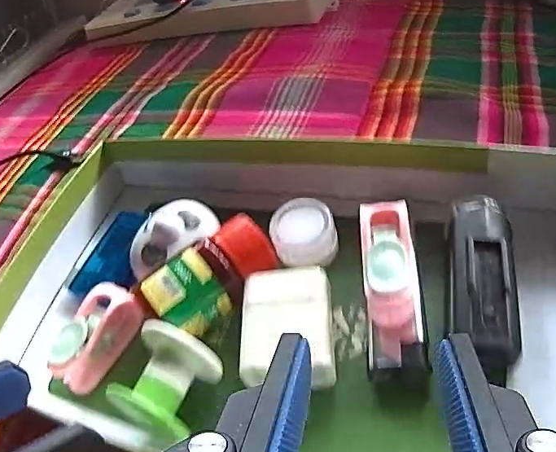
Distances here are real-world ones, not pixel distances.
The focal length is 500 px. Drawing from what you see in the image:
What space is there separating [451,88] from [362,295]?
15.7 cm

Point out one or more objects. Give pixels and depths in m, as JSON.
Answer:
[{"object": "pink clip", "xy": [391, 296], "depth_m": 0.162}, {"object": "black case", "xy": [483, 284], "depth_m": 0.166}]

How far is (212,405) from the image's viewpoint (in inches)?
7.23

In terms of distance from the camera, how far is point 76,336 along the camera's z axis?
0.193 m

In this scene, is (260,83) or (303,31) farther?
(303,31)

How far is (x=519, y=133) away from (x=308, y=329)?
16.7 centimetres

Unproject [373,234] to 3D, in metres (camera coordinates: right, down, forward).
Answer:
(0.035, 0.003, 0.182)

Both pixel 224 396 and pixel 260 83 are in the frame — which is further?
pixel 260 83

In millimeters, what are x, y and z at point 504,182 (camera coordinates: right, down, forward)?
(97, -19, 201)

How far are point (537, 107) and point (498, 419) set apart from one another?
9.45 inches

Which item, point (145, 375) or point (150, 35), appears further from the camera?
point (150, 35)

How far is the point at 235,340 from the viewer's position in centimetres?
20.2

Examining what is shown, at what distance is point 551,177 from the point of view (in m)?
0.189

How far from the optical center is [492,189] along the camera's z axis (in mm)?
205

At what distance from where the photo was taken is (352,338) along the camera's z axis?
0.189 metres

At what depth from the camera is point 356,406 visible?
0.170 m

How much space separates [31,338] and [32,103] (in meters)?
0.290

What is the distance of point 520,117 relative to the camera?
25.4cm
